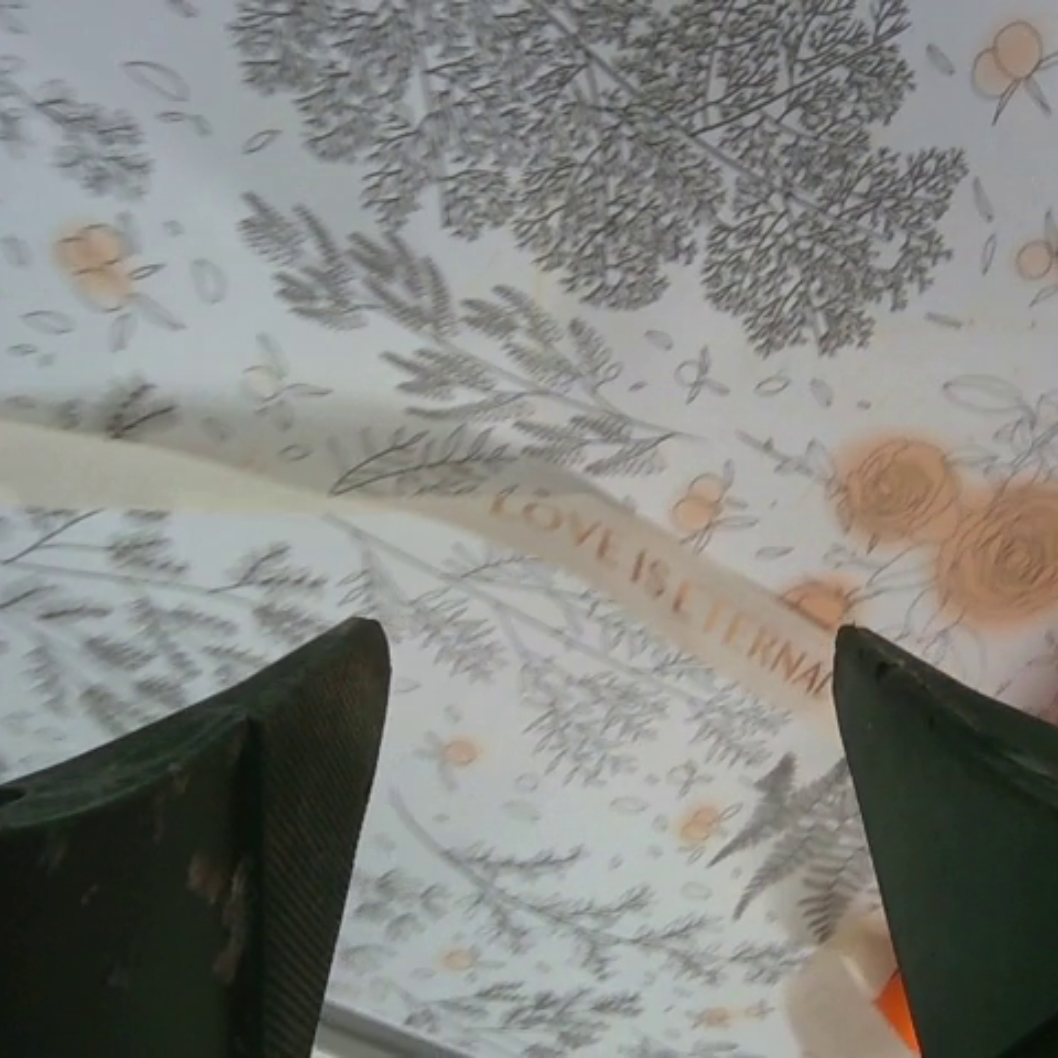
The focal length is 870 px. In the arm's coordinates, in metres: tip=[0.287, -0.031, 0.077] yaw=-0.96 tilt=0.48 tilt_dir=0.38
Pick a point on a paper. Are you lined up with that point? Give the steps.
Paper: pixel (664, 591)
Going straight down, the gripper lands at: (577, 493)
Offset right in the image ≈ 0.022 m
Offset up in the image ≈ -0.029 m
Image right, in the arm's axes = (cos(yaw), sin(yaw)) = (cos(-0.96), sin(-0.96)) = (0.574, -0.819)
Image up, in the arm's axes = (-sin(yaw), cos(yaw)) = (0.819, 0.574)
Move = offset right × image right + offset up × image up = 0.022 × (0.574, -0.819) + (-0.029) × (0.819, 0.574) = (-0.011, -0.035) m
Target = tip + move = (0.287, -0.031) + (-0.011, -0.035) = (0.276, -0.066) m
Distance to move = √((-0.011)² + (-0.035)²) = 0.037 m
Lined up (within 0.02 m)? 0.037 ≥ 0.02, so no
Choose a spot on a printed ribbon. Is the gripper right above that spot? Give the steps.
Printed ribbon: pixel (567, 514)
Going straight down, the gripper lands at: (577, 493)
Offset right in the image ≈ -0.003 m
Offset up in the image ≈ -0.005 m
Image right, in the arm's axes = (cos(yaw), sin(yaw)) = (cos(-0.96), sin(-0.96)) = (0.574, -0.819)
Image up, in the arm's axes = (-sin(yaw), cos(yaw)) = (0.819, 0.574)
Move = offset right × image right + offset up × image up = -0.003 × (0.574, -0.819) + (-0.005) × (0.819, 0.574) = (-0.006, 0.000) m
Target = tip + move = (0.287, -0.031) + (-0.006, 0.000) = (0.281, -0.031) m
Distance to move = √((-0.006)² + 0.000²) = 0.006 m
Lined up (within 0.02 m)? 0.006 < 0.02, so yes
